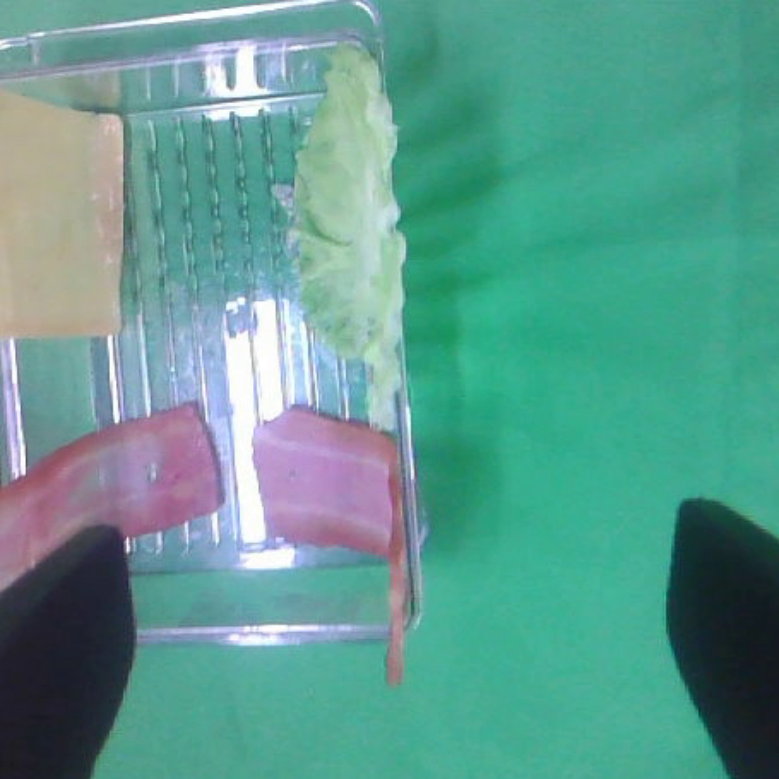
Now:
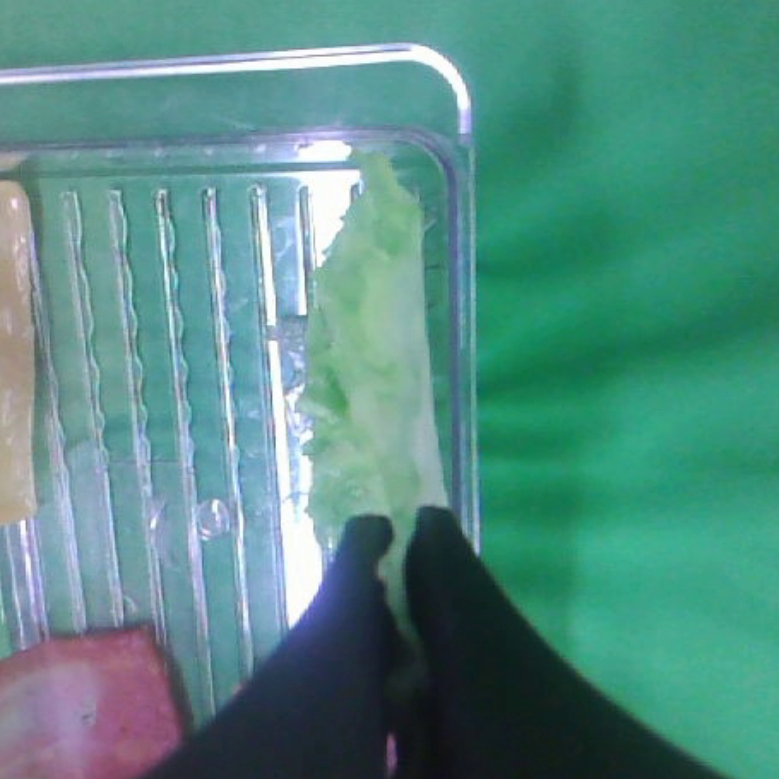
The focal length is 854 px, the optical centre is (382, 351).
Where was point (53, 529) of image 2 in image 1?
[132, 343]
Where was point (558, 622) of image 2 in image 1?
[458, 363]
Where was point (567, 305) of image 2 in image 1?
[447, 163]
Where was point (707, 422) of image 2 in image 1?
[532, 223]
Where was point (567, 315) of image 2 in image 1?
[448, 169]
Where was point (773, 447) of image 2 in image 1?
[569, 233]
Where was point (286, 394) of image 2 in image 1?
[283, 234]
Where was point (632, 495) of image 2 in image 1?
[494, 274]
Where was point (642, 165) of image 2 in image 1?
[481, 78]
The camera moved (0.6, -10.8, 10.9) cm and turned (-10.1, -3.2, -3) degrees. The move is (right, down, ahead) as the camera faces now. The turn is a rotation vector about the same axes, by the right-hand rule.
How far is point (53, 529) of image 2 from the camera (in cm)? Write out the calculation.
Same point in image 1: (132, 343)
Lens distortion: small
Without the rotation = (132, 343) rotated by (10.1, 3.2, 3) degrees = (184, 180)
Shift in y = 180 - 529 = -349 px
Pixels from centre = 180 - 351 = -171 px
Depth = (focal length * move down - pixels from centre * move ahead) / shift = (854 * (-10.8) - (-171) * 10.9) / (-349) = (-9223.2 - (-1863.9)) / (-349) = -7359.3 / (-349) = 21.1 cm
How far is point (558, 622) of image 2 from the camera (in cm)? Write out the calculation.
Same point in image 1: (458, 363)
Lens distortion: small
Without the rotation = (458, 363) rotated by (10.1, 3.2, 3) degrees = (511, 216)
Shift in y = 216 - 622 = -406 px
Pixels from centre = 216 - 351 = -135 px
Depth = (focal length * move down - pixels from centre * move ahead) / shift = (854 * (-10.8) - (-135) * 10.9) / (-406) = (-9223.2 - (-1471.5)) / (-406) = -7751.7 / (-406) = 19.1 cm
